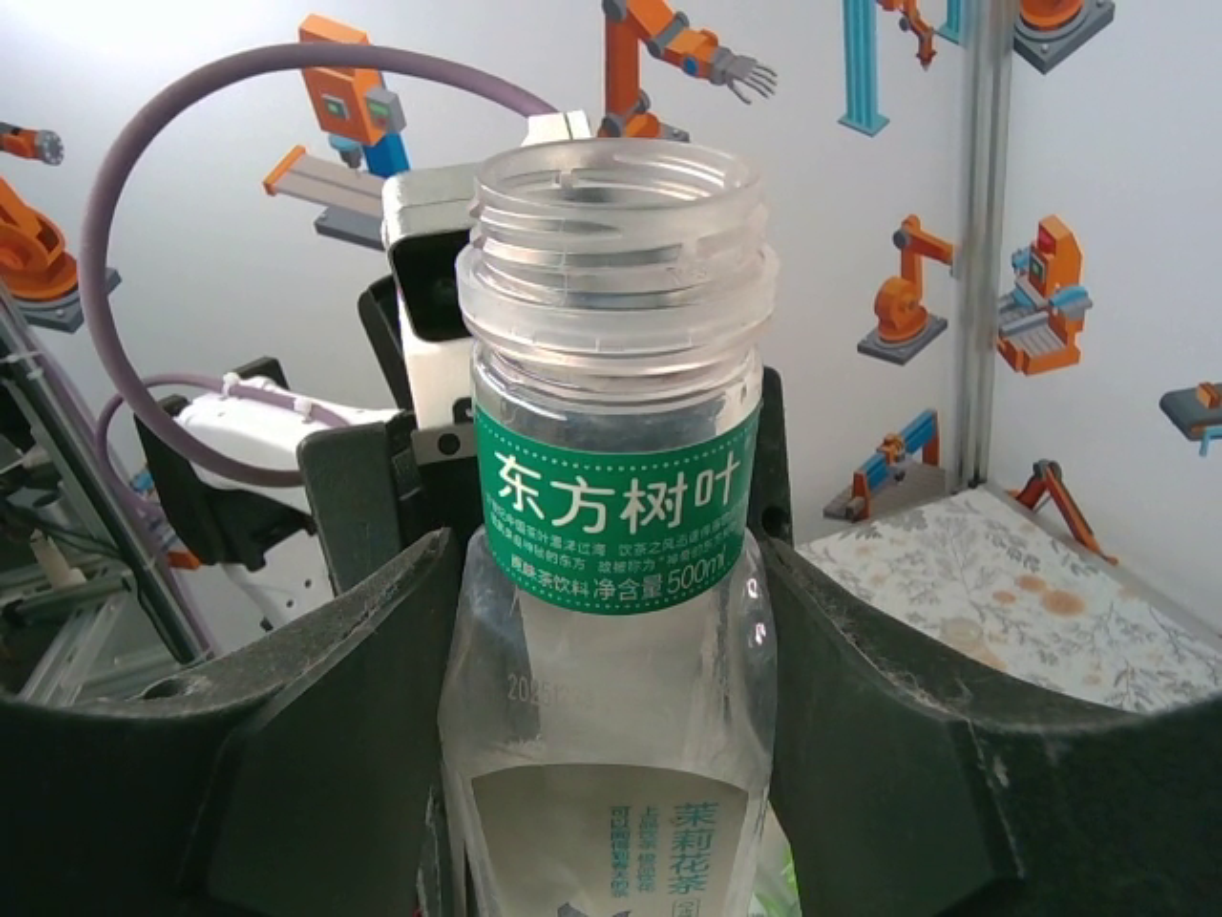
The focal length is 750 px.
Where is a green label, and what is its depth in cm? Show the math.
Pixel: (604, 533)
Endpoints: (485, 511), (744, 513)
Size in pixels = sqrt((744 - 485)^2 + (513 - 511)^2) = 259 px
Physical size ≈ 3.9 cm
Depth = focal length * physical size / size in pixels = 750 * 3.9 / 259 = 11.3 cm
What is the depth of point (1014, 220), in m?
0.864
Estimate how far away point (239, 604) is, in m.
0.890
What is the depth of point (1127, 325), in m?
0.754
